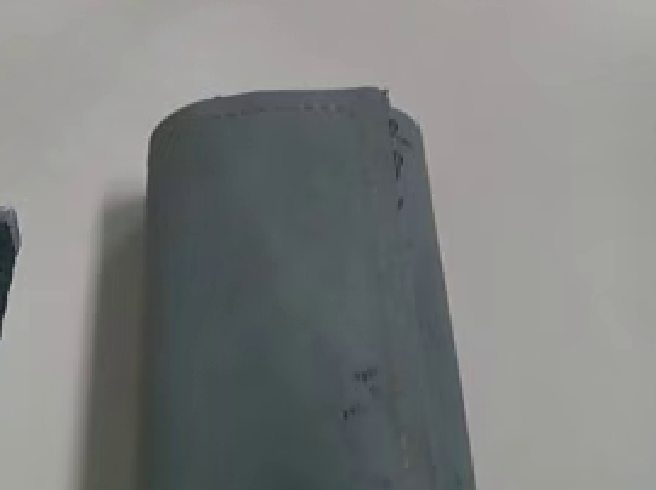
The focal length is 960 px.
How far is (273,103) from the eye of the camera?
200 millimetres

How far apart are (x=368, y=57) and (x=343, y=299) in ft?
0.321

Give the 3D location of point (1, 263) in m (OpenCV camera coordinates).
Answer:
(-0.033, 0.002, 0.096)

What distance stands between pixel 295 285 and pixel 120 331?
5.1cm

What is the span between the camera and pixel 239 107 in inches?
7.87

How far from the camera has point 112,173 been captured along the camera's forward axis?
9.01 inches

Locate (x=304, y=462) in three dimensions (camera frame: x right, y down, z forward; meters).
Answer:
(-0.004, 0.035, 0.161)

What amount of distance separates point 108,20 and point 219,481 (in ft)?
0.477

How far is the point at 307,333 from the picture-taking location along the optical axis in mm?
172

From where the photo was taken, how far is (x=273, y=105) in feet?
0.655

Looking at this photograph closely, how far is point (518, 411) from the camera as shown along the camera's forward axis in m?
0.202

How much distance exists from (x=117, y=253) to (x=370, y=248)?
6.6 centimetres

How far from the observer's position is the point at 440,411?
172mm

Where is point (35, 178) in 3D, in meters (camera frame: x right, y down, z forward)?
(-0.071, -0.016, 0.228)

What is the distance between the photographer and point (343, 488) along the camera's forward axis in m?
0.159

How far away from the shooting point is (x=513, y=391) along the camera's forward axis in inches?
8.04
